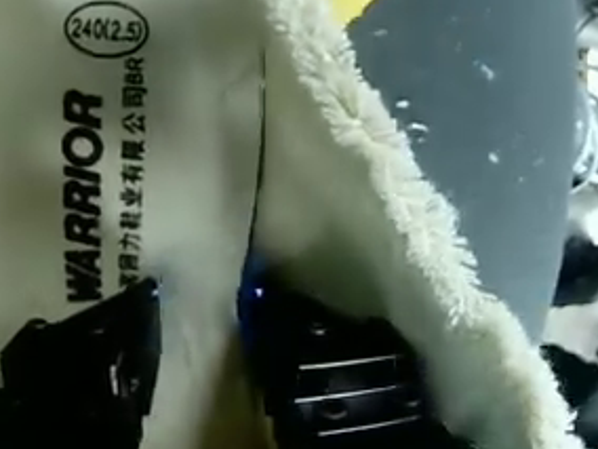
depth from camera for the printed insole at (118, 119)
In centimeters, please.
8.7 cm
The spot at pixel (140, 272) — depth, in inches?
3.9 in
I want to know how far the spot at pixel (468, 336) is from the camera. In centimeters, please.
6.8 cm
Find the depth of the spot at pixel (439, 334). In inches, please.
2.9 in
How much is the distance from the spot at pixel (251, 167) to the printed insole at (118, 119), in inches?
1.2 in
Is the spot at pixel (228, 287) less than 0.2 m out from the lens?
yes
